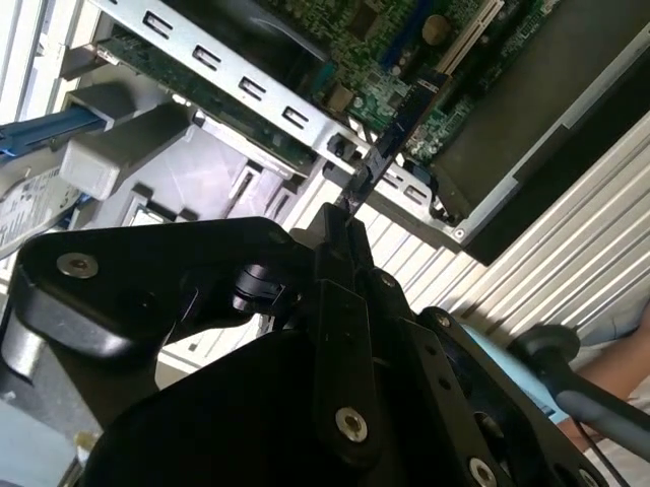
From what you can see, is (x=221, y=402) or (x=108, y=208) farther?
(x=108, y=208)

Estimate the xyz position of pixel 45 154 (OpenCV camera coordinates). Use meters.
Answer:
(-0.186, -0.059, 0.265)

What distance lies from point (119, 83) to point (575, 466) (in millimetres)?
376

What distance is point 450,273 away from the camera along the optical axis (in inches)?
16.61

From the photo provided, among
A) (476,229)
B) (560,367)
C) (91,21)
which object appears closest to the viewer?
(476,229)

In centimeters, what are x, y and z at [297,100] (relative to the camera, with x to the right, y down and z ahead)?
(-1.2, -6.2, 17.6)

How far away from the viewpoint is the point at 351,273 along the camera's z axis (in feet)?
0.367

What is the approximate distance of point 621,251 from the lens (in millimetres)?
407

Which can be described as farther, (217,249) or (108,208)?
(108,208)

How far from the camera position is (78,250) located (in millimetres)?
76

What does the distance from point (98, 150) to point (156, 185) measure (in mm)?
153

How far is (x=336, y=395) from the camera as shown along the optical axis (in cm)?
6.6

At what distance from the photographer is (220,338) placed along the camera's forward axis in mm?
474

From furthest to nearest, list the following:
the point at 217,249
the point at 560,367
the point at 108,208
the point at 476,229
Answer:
the point at 560,367 > the point at 108,208 > the point at 476,229 > the point at 217,249

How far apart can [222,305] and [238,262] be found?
0.042 feet

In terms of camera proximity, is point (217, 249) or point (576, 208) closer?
point (217, 249)

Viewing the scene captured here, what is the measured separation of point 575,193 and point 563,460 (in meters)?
0.365

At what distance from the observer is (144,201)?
36.9 centimetres

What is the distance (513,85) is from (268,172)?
0.681ft

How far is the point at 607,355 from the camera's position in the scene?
47.4cm

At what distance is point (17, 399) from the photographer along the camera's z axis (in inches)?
2.97

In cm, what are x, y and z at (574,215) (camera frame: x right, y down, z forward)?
(24.3, -2.6, 38.7)

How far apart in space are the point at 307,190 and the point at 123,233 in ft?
0.971
